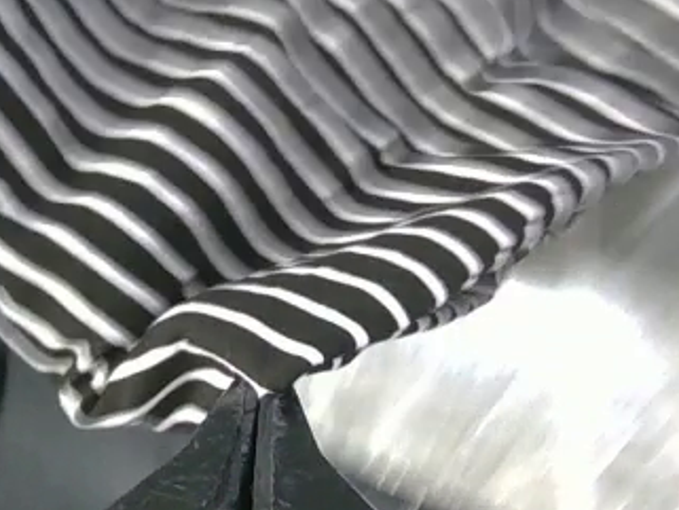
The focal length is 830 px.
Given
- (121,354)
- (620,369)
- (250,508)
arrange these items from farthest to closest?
1. (620,369)
2. (121,354)
3. (250,508)

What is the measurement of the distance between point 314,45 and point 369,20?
17mm

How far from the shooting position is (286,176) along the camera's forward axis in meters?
0.17

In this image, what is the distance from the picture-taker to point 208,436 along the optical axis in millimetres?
112

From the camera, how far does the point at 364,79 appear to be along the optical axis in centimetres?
19.0

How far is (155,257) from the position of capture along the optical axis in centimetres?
15.8

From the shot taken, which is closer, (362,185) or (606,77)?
(362,185)

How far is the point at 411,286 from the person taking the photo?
15.3cm

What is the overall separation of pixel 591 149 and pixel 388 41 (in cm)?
5.3

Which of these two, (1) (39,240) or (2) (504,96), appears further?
(2) (504,96)

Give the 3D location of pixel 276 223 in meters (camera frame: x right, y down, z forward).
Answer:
(-0.013, -0.006, 0.167)

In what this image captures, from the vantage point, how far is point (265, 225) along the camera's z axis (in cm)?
16.6

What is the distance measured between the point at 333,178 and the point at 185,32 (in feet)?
0.15

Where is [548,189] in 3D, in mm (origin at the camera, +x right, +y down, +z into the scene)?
(43, -13, 176)

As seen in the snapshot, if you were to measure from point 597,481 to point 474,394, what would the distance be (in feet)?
0.15

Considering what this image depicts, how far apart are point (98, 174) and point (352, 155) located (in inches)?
2.10

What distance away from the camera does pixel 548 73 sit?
211 mm

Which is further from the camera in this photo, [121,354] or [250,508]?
[121,354]

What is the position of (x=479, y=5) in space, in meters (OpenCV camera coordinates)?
(0.034, -0.061, 0.208)

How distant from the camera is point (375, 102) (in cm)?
18.8

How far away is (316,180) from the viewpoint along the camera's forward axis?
174 millimetres

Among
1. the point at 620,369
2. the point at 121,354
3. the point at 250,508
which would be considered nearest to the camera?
the point at 250,508

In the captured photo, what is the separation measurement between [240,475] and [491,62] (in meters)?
0.14
